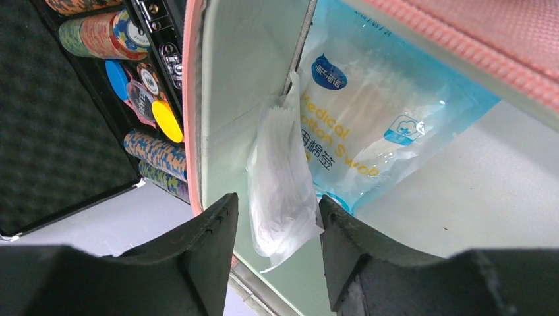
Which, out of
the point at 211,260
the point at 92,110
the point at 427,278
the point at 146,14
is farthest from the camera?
the point at 92,110

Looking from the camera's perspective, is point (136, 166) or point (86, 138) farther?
point (136, 166)

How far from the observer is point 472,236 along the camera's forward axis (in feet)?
0.545

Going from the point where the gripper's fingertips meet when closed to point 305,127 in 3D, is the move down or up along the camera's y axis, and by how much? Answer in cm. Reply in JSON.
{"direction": "up", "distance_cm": 4.1}

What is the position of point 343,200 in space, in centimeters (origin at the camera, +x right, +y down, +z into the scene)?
(4.4, 2.7, 19.8)

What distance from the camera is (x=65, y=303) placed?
3.5 cm

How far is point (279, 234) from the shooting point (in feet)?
0.477

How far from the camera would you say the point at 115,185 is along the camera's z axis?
1.476ft

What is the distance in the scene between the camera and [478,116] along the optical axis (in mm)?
116

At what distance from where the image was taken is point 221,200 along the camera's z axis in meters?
0.127

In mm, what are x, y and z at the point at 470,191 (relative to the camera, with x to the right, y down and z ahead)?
(102, 16, 151)

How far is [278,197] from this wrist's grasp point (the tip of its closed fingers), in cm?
0.3

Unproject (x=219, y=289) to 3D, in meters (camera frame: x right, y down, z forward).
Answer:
(-0.022, 0.046, 0.101)

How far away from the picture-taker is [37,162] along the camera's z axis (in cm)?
37.8

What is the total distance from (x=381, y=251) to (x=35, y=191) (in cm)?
48.8

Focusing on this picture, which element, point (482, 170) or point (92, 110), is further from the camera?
point (92, 110)

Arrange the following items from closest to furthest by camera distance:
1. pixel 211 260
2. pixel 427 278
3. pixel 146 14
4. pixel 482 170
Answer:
pixel 427 278
pixel 211 260
pixel 482 170
pixel 146 14

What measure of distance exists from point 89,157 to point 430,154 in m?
0.446

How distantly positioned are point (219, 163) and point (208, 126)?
44mm

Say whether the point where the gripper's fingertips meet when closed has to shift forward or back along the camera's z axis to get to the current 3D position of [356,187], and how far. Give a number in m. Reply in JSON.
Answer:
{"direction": "forward", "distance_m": 0.037}

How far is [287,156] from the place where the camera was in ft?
0.506

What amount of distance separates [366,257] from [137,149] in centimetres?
37.2

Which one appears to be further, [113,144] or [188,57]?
[113,144]

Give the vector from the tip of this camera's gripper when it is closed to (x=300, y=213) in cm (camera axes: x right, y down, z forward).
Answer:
(1.2, 0.8, -0.6)

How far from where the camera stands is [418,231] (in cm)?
19.1

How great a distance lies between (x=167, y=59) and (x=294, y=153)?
0.446 ft

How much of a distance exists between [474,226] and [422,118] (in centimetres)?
7.4
